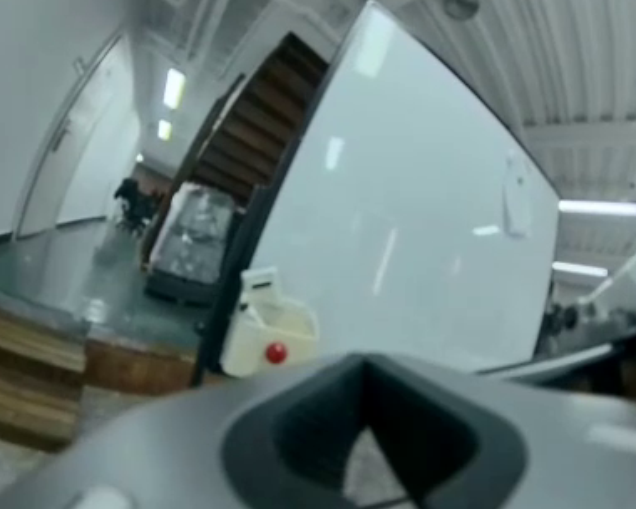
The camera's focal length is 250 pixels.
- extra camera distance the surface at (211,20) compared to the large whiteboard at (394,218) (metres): 1.13
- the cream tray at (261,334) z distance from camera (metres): 0.35
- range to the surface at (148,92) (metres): 3.55
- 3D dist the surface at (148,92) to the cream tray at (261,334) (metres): 5.18
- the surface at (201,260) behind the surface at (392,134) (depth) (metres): 1.93
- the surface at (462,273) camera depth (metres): 0.63
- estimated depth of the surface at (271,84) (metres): 2.17
